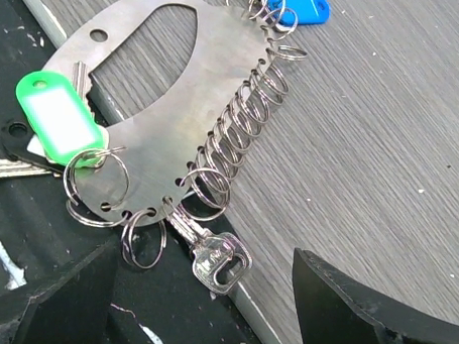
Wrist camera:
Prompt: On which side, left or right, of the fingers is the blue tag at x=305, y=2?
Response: right

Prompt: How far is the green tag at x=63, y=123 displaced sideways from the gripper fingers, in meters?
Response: 0.055 m left

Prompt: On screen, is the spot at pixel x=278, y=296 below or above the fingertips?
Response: below

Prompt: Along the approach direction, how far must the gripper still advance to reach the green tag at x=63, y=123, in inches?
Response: approximately 1.7 in

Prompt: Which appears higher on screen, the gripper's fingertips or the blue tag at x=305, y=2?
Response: the blue tag at x=305, y=2

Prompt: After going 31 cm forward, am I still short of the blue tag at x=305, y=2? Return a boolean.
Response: false

